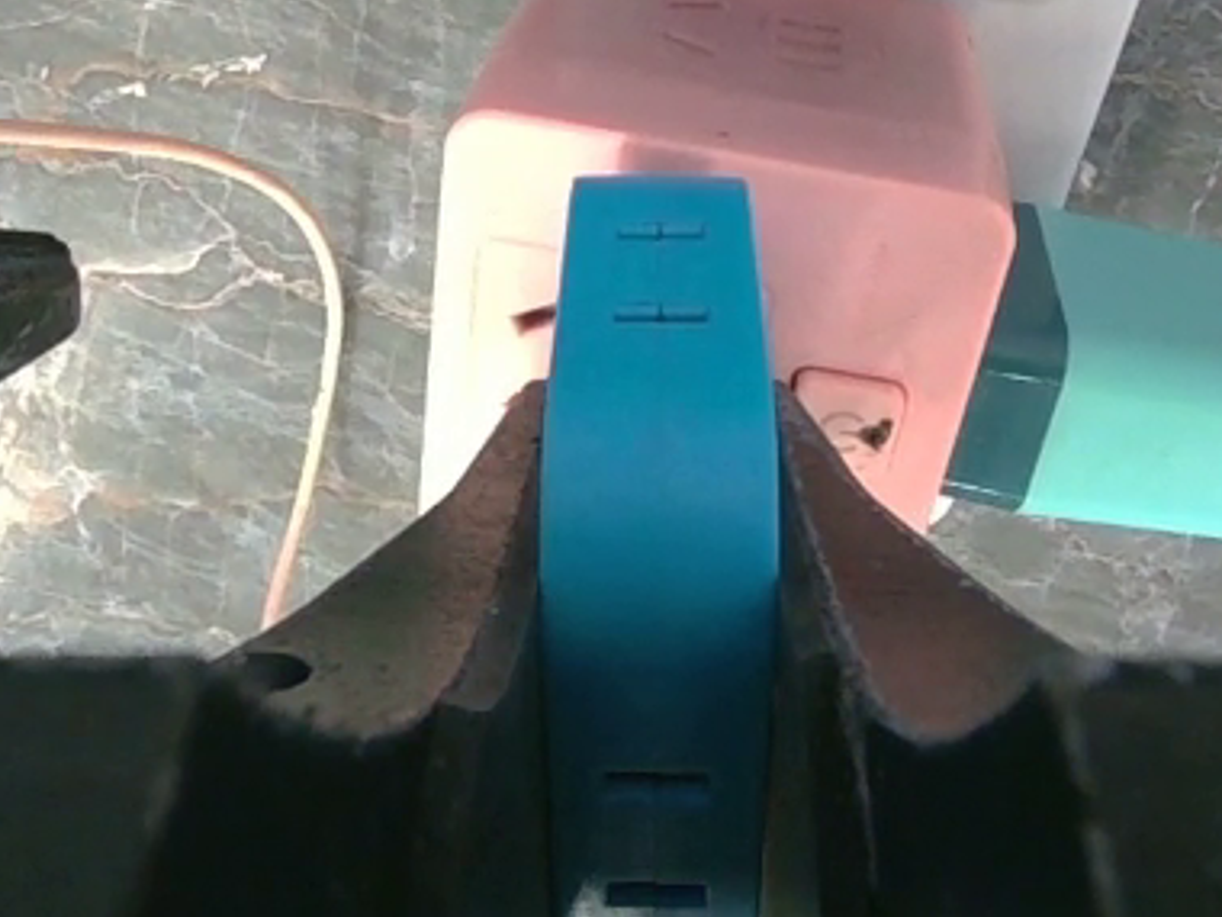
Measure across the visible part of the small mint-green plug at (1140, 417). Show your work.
True size: about 3.9 cm
Edges: (1118, 524), (1180, 234)
Size in the image = sqrt((1180 - 1118)^2 + (524 - 234)^2) = 297 px
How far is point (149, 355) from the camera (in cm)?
26.9
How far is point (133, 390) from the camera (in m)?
0.274
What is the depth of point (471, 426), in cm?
15.8
